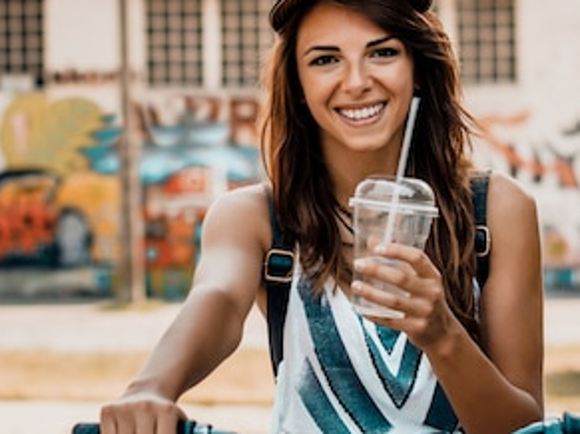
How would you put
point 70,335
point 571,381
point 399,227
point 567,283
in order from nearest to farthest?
point 399,227
point 571,381
point 70,335
point 567,283

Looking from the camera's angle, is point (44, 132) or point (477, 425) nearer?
point (477, 425)

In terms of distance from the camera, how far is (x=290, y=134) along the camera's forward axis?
3.89m

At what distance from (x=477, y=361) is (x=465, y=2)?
129 ft

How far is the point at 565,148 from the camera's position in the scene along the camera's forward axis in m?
42.4

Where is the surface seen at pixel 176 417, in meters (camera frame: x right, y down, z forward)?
(-0.16, 0.28, 3.20)

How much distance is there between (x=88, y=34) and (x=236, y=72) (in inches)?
109

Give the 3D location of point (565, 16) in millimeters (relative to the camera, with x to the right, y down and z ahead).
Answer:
(4916, -3586, 42168)

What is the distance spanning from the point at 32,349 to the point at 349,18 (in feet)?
74.3

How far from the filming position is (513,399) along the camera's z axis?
351 centimetres

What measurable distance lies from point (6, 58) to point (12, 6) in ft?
3.17

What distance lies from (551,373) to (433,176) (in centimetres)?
1857

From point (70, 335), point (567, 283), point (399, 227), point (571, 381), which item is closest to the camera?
point (399, 227)

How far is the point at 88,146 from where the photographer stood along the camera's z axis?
139ft

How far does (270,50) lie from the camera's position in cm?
390

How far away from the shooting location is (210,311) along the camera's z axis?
357 cm

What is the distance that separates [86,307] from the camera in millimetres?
38865

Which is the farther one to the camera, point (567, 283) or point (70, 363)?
point (567, 283)

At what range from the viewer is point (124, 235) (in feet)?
127

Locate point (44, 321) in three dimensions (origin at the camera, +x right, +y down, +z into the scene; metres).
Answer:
(-3.62, 1.55, 34.41)

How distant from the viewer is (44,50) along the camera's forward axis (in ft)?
140

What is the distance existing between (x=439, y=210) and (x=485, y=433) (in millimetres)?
419

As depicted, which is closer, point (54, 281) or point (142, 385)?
point (142, 385)
